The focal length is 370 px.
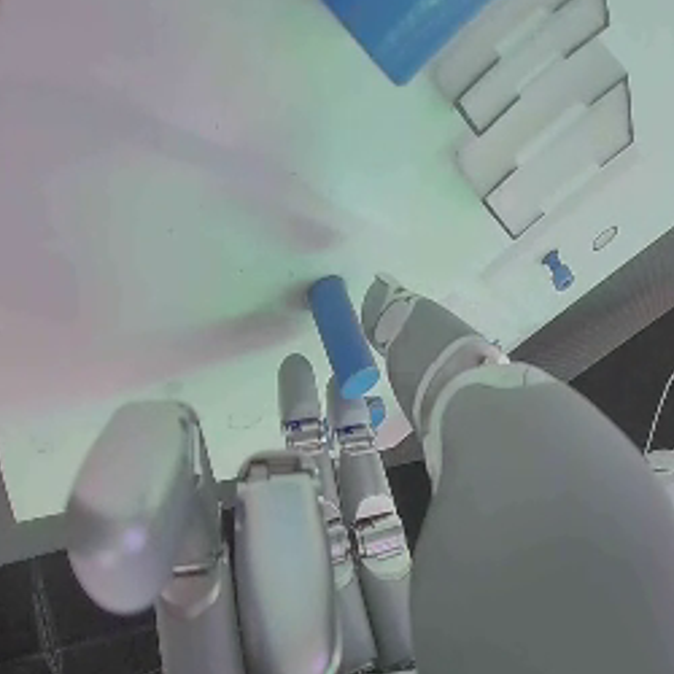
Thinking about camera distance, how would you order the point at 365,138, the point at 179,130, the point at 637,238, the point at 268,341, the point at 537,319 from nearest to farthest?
the point at 179,130 < the point at 365,138 < the point at 268,341 < the point at 637,238 < the point at 537,319

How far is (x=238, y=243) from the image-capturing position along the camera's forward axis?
0.131m

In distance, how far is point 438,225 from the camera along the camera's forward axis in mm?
164

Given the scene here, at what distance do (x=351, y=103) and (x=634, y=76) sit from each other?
4.83 inches

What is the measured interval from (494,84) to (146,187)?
0.104 meters

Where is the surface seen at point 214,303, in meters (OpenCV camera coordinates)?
(-0.048, -0.012, 0.145)

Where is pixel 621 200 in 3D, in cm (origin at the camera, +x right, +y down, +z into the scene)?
(17.2, -8.3, 18.4)

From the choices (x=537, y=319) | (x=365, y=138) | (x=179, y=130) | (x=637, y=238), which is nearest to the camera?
(x=179, y=130)

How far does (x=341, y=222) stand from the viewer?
145 millimetres

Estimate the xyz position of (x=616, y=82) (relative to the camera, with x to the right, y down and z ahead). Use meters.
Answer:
(0.088, -0.080, 0.095)

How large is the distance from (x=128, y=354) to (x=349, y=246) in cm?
9.6

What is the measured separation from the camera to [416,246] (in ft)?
0.564

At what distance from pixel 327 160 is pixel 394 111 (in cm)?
2.5

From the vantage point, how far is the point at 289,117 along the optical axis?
10.7 cm

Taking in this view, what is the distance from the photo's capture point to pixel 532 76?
0.099 m

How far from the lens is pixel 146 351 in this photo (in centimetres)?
14.4

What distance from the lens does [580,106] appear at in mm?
104

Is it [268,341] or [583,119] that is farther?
[268,341]

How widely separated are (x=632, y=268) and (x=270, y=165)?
1.148ft

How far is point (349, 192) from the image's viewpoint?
13.6 cm

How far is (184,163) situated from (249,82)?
0.99 inches

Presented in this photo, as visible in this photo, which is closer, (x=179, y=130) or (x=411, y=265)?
(x=179, y=130)
